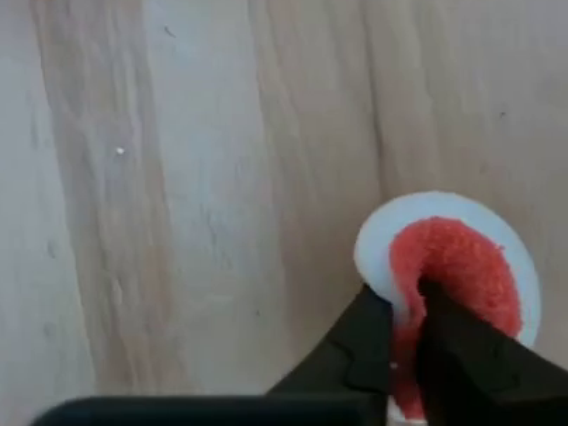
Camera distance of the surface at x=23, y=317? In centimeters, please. Looks like 11.2 centimeters.
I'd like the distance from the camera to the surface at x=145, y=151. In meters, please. Its depth is about 0.108 meters.
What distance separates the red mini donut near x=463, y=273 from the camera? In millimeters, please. About 95 millimeters.
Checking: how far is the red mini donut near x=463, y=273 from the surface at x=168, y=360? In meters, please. I'd say 0.071 meters.
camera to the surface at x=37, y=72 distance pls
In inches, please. Somewhere near 4.2 inches.
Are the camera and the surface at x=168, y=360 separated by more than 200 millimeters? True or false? False
